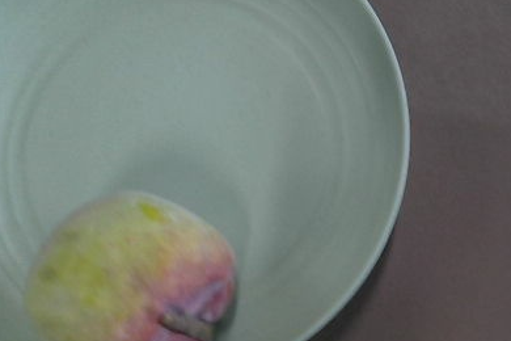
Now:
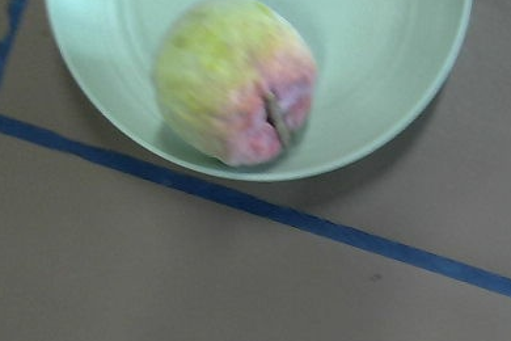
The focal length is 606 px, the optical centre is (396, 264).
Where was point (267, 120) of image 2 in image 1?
[175, 332]
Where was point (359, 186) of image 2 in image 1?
out of view
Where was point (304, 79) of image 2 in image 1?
[214, 278]
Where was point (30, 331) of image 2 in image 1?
out of view
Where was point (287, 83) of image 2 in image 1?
[191, 292]
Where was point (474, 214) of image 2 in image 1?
out of view
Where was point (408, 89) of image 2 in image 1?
[346, 253]
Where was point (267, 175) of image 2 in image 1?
out of view
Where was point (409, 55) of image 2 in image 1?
[344, 208]
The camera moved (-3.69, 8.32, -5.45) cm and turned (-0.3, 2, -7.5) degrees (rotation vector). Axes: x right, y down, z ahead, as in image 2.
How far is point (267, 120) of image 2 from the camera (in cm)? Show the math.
In image 1: (175, 332)
Lens distortion: small
Corrected for the turn = (175, 332) rotated by (0.3, -2, 7.5) degrees = (144, 299)
Parallax in y = 299 - 120 = 179 px
Pixels from centre = 299 - 264 = 35 px
Depth = (focal length * move down - pixels from centre * move ahead) / parallax = (606 * 8.32 - 35 * (-5.45)) / 179 = (5041.92 - (-190.75)) / 179 = 5232.67 / 179 = 29.2 cm
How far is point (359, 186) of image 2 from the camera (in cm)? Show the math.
In image 1: out of view, so can't triangulate
Depth by eye: about 34.2 cm
